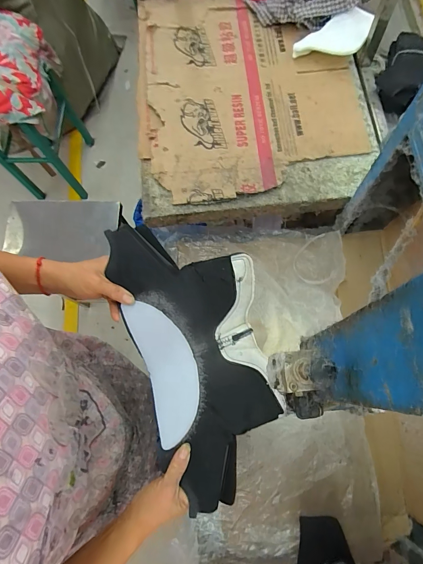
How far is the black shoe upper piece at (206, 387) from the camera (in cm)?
41.0
